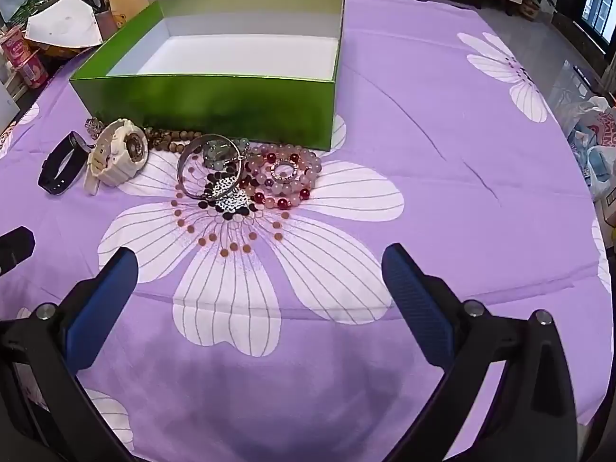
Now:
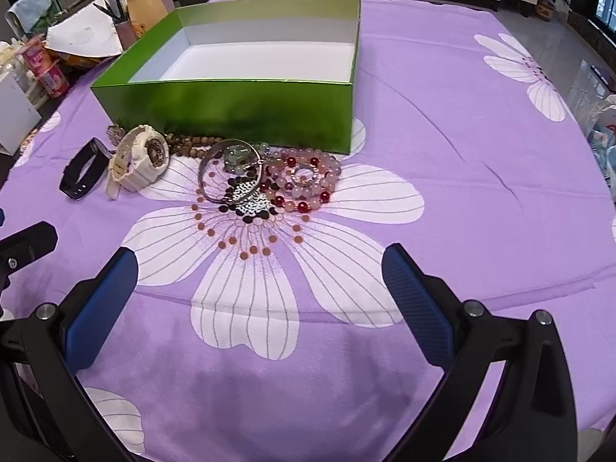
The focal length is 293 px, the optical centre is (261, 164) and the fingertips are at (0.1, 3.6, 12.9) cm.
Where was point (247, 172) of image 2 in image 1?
[227, 168]
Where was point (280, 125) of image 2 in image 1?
[260, 121]
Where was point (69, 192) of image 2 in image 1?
[48, 187]
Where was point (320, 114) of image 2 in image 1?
[301, 110]
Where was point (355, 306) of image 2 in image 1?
[336, 303]
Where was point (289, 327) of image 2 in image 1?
[271, 324]
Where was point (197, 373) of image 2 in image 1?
[181, 370]
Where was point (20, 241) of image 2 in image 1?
[1, 247]
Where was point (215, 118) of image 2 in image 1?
[194, 113]
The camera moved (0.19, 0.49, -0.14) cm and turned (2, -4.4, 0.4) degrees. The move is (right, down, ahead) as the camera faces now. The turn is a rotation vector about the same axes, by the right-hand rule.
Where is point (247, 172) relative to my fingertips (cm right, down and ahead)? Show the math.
Same point in image 1: (227, 168)
Lens distortion: small
With the camera's turn undone = (227, 168) rotated by (-2, 4.4, -0.4) degrees = (250, 178)
Disparity in y = 178 - 172 = 6 px, too small to triangulate
Estimated depth ≈ 25.6 cm
Right of the camera = (x - centre x) * depth / focal length = (247 - 261) * 25.6 / 293 = -1.2 cm
Down from the camera = (y - centre y) * depth / focal length = (172 - 164) * 25.6 / 293 = 0.7 cm
Offset = (right, down, depth) - fingertips = (-1.2, 0.7, 25.6) - (0.1, 3.6, 12.9) = (-1.3, -2.9, 12.7) cm
Is that point where the fingertips would close? no
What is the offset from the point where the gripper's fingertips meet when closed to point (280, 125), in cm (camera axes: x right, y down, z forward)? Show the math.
Same point in image 1: (260, 121)
Lens distortion: small
With the camera's turn undone = (260, 121) rotated by (-2, 4.4, -0.4) degrees = (282, 131)
Disparity in y = 131 - 125 = 6 px, too small to triangulate
Estimated depth ≈ 24.4 cm
Right of the camera = (x - centre x) * depth / focal length = (280 - 261) * 24.4 / 293 = 1.6 cm
Down from the camera = (y - centre y) * depth / focal length = (125 - 164) * 24.4 / 293 = -3.2 cm
Offset = (right, down, depth) - fingertips = (1.6, -3.2, 24.4) - (0.1, 3.6, 12.9) = (1.5, -6.8, 11.5) cm
Is that point where the fingertips would close? no
